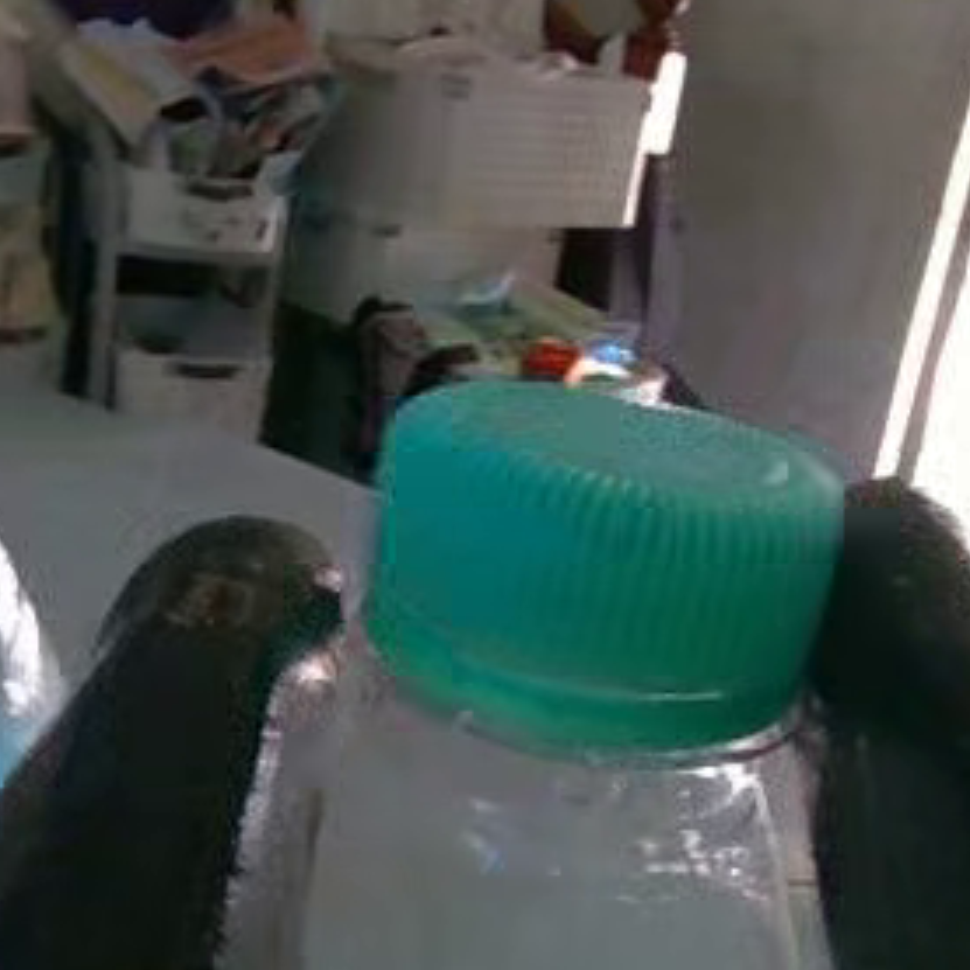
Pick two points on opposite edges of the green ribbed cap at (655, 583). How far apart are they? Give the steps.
Actual size ≈ 2.8 cm
Edges: (379, 533), (820, 613)
Size in the image = sqrt((820 - 379)^2 + (613 - 533)^2) = 448 px
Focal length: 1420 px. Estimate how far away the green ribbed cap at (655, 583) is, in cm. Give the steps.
Distance from the camera = focal length * actual size / size in the image = 1420 * 2.8 / 448 = 8.9 cm
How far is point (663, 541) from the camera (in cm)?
8.4
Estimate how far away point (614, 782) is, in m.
0.09
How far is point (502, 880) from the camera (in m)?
0.09
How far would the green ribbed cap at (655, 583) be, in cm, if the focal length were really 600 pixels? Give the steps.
Distance from the camera = focal length * actual size / size in the image = 600 * 2.8 / 448 = 3.8 cm
